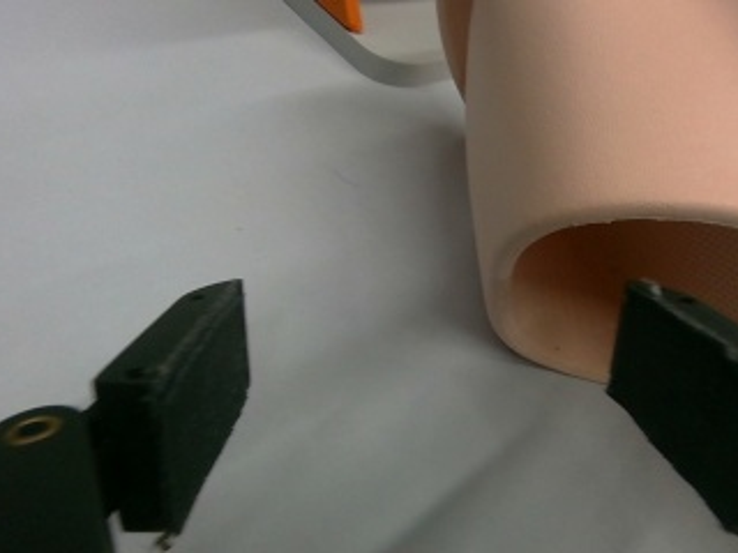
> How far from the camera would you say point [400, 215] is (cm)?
Looks like 17.8 centimetres.
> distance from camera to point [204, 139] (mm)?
About 183 millimetres.
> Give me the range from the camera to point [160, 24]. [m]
Close to 0.224 metres.
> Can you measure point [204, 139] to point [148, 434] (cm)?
It's about 14.1 centimetres.
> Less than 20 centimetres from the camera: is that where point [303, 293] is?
Yes.
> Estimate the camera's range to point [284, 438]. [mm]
About 121 millimetres.
